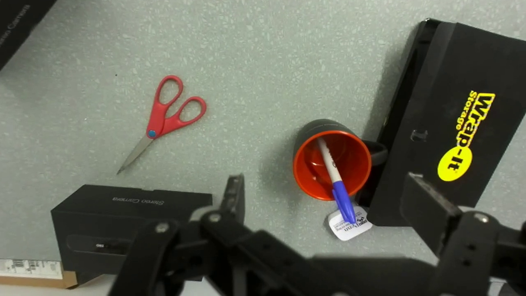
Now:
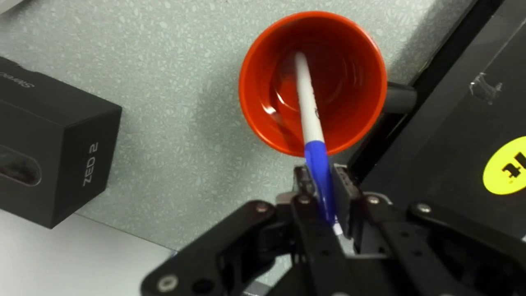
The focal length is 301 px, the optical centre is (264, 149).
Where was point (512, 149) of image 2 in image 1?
[449, 156]
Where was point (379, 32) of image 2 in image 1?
[353, 108]
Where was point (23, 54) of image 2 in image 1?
[142, 182]
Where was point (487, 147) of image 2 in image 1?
[434, 160]
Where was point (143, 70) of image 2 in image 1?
[219, 169]
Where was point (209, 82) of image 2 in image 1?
[261, 164]
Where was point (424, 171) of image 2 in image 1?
[404, 182]
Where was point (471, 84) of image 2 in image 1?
[411, 136]
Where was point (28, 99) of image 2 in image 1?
[169, 212]
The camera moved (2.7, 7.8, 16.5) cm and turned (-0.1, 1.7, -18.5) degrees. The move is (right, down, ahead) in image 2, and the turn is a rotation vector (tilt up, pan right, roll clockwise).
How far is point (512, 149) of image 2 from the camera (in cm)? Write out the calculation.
Match in image 1: (449, 156)
Lens distortion: small
With the camera's turn undone = (449, 156) rotated by (0.1, -1.7, 18.5) degrees = (426, 211)
Disparity in x = 426 - 512 = -86 px
Pixels from centre = 426 - 264 = 162 px
Depth = (focal length * move right - pixels from centre * move ahead) / disparity = (301 * 2.7 - 162 * 16.5) / (-86) = (812.7 - 2673) / (-86) = -1860.3 / (-86) = 21.6 cm
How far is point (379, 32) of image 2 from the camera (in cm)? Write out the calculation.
Match in image 1: (353, 108)
Lens distortion: small
With the camera's turn undone = (353, 108) rotated by (0.1, -1.7, 18.5) degrees = (352, 137)
Disparity in y = 137 - 32 = 105 px
Pixels from centre = 137 - 149 = -12 px
Depth = (focal length * move down - pixels from centre * move ahead) / disparity = (301 * 7.8 - (-12) * 16.5) / 105 = (2347.8 - (-198)) / 105 = 2545.8 / 105 = 24.2 cm
